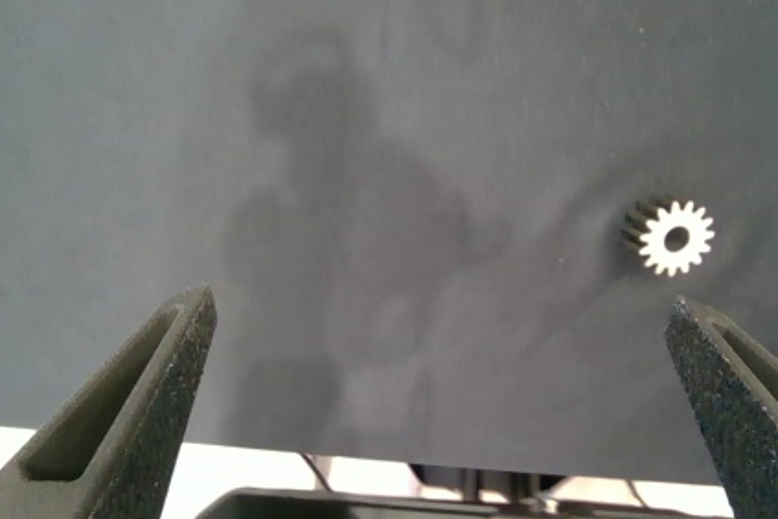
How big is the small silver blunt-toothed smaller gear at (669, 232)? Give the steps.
Real size ≈ 4.7 cm
Endpoints: (640, 202), (699, 262)
Size in the image = √((699 - 640)² + (262 - 202)²) = 84 px
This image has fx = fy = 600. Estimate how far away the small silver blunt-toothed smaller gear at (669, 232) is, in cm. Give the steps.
Distance from the camera = focal length × real size / size in the image = 600 × 4.7 / 84 = 33.6 cm
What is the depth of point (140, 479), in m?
0.087
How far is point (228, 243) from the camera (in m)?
0.334
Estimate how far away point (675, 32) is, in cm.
31.0
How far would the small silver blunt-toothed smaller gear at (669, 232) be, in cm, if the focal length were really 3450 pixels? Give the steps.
Distance from the camera = focal length × real size / size in the image = 3450 × 4.7 / 84 = 193.0 cm
